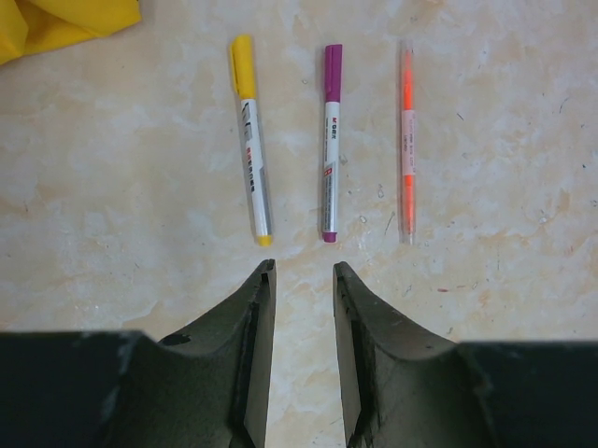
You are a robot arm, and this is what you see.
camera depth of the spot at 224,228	25.4 centimeters
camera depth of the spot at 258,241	25.9 centimeters
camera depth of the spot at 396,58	27.5 centimeters
